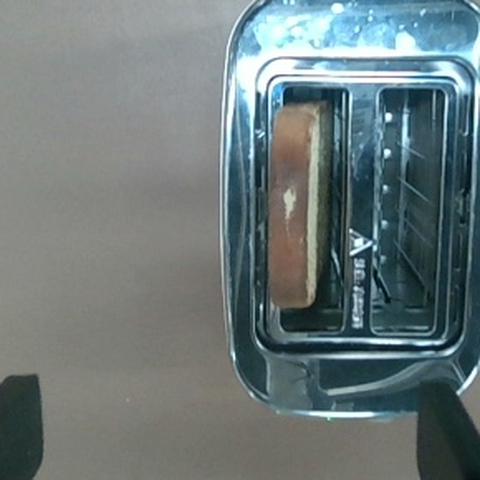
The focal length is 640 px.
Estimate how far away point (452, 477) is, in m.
0.120
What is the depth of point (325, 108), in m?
0.348
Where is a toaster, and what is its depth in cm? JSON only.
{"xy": [363, 45], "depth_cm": 33.9}
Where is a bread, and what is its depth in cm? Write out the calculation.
Location: (302, 207)
Edges: (295, 309), (301, 104)
Size in pixels = √((301 − 295)² + (309 − 104)²) = 205 px
Actual size ≈ 10.4 cm
Depth = focal length × actual size ÷ size in pixels = 640 × 10.4 ÷ 205 = 32.5 cm
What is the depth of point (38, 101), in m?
0.527
